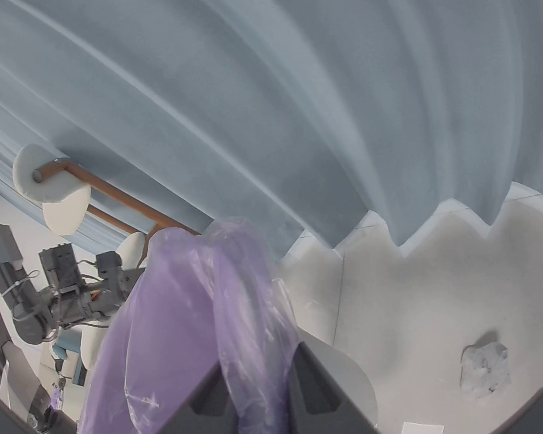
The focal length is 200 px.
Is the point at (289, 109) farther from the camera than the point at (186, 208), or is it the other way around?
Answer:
The point at (186, 208)
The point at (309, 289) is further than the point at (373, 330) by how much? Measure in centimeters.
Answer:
Approx. 18.0 cm
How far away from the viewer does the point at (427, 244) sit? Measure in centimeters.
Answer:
Approx. 39.8 cm
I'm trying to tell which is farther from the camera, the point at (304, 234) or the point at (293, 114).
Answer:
The point at (304, 234)
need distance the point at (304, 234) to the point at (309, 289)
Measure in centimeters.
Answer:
Approx. 18.3 cm
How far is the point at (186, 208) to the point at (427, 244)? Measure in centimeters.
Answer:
Approx. 66.5 cm
